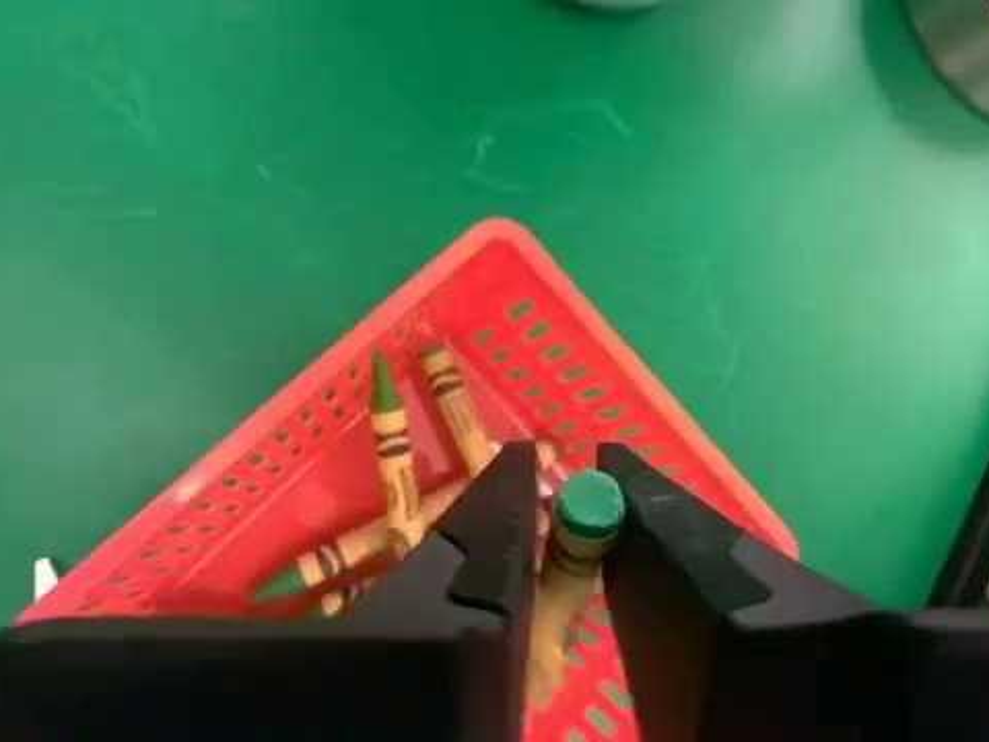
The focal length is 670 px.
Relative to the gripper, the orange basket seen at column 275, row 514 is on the left.
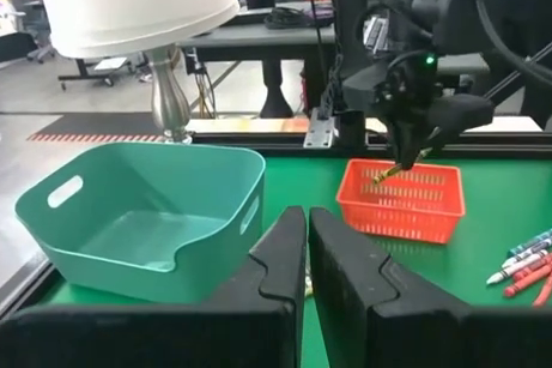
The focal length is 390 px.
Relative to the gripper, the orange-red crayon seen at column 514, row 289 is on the right.
